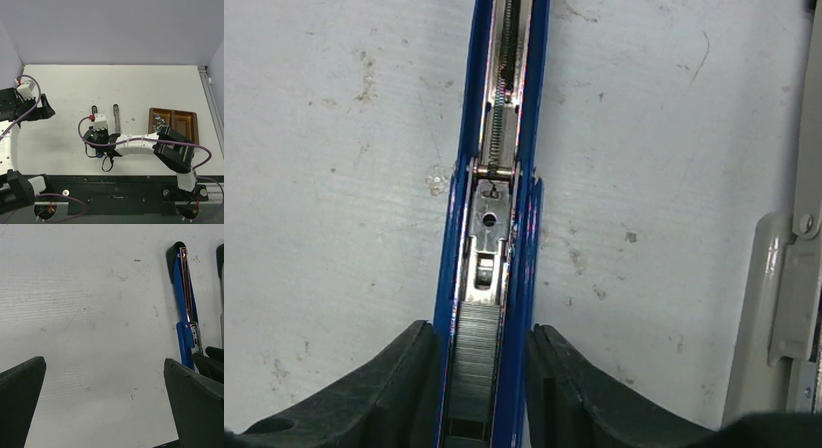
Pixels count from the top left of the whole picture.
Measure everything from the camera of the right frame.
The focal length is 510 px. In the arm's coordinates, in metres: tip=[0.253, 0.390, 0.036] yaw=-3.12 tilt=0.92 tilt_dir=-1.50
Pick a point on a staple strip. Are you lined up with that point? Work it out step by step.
Staple strip: pixel (473, 358)
Going straight down, the gripper lands at: (481, 331)
Offset right in the picture ≈ -0.003 m
Offset up in the picture ≈ -0.008 m
Picture right, in the arm's axes = (cos(yaw), sin(yaw)) = (cos(-3.12), sin(-3.12)) = (-1.000, -0.022)
Picture up, in the arm's axes = (-sin(yaw), cos(yaw)) = (0.022, -1.000)
Move = offset right × picture right + offset up × picture up = -0.003 × (-1.000, -0.022) + (-0.008) × (0.022, -1.000) = (0.003, 0.008) m
Goal = tip + move = (0.253, 0.390) + (0.003, 0.008) = (0.256, 0.398) m
Distance to move = √(0.003² + 0.008²) = 0.009 m
Lined up (within 0.02 m)? 0.009 < 0.02, so yes
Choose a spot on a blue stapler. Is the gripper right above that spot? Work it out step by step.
Blue stapler: pixel (495, 212)
Going straight down, the gripper lands at: (481, 331)
Offset right in the picture ≈ 0.004 m
Offset up in the picture ≈ 0.036 m
Picture right, in the arm's axes = (cos(yaw), sin(yaw)) = (cos(-3.12), sin(-3.12)) = (-1.000, -0.022)
Picture up, in the arm's axes = (-sin(yaw), cos(yaw)) = (0.022, -1.000)
Move = offset right × picture right + offset up × picture up = 0.004 × (-1.000, -0.022) + 0.036 × (0.022, -1.000) = (-0.003, -0.036) m
Goal = tip + move = (0.253, 0.390) + (-0.003, -0.036) = (0.250, 0.354) m
Distance to move = √((-0.003)² + (-0.036)²) = 0.036 m
Lined up (within 0.02 m)? 0.036 ≥ 0.02, so no
